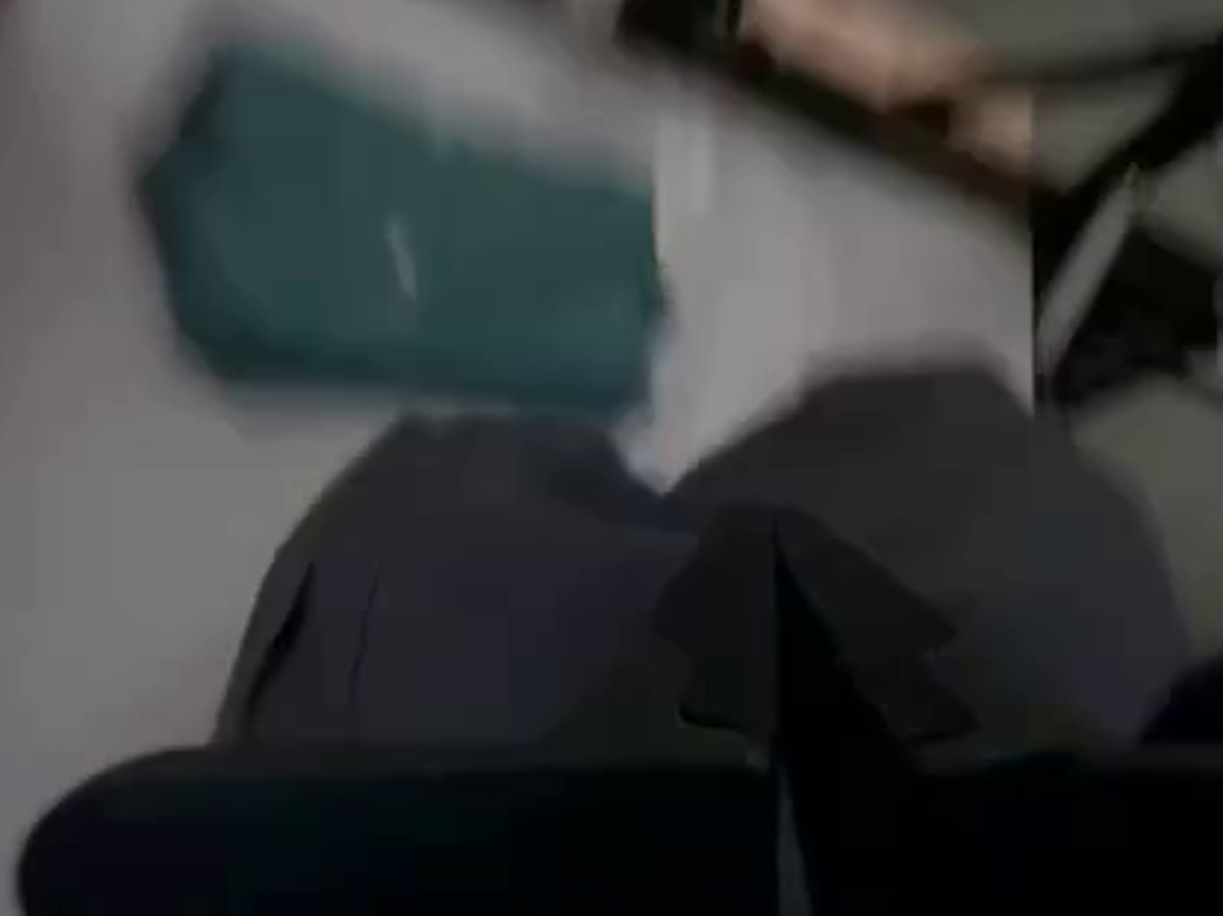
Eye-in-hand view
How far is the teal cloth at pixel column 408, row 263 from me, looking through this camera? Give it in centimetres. ~54.0 cm.
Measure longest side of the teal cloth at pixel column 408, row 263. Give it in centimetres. ~29.0 cm.
